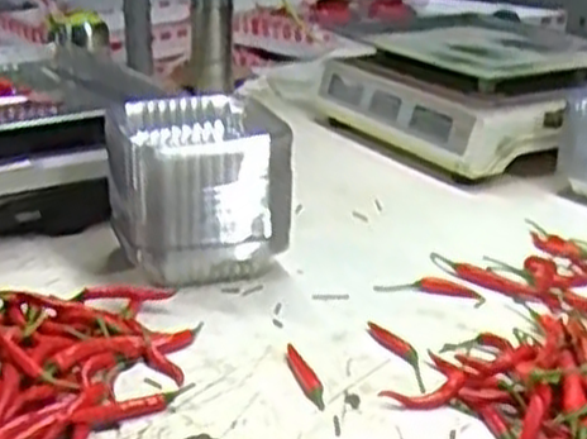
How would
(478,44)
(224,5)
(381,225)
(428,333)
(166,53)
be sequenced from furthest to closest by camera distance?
(166,53), (224,5), (478,44), (381,225), (428,333)

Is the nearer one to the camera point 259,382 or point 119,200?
point 259,382

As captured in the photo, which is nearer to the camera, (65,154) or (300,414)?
(300,414)

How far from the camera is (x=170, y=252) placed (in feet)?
2.666

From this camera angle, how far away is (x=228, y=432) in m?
0.620

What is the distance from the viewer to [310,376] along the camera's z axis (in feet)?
2.256

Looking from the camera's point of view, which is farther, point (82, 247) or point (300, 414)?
point (82, 247)

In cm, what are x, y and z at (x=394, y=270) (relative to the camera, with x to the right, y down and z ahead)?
(9.1, 4.6, 89.2)

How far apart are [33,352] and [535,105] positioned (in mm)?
683

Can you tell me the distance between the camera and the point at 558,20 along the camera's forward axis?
2022 millimetres

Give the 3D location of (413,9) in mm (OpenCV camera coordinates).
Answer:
(270, -474, 2275)

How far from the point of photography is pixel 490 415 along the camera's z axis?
0.650m

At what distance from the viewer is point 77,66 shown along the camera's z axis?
132.4 centimetres

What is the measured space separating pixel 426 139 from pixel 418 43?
232mm

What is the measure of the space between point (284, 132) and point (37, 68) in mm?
520

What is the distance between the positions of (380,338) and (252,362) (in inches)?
4.38

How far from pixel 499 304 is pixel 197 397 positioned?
0.293 meters

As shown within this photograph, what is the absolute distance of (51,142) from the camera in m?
0.944

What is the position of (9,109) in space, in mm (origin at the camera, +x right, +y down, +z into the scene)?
(-276, -107, 967)

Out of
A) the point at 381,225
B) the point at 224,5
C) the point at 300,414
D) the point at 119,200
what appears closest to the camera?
the point at 300,414

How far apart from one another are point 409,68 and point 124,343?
0.693 meters

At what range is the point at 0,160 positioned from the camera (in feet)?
2.988

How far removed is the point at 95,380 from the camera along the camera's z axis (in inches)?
25.95
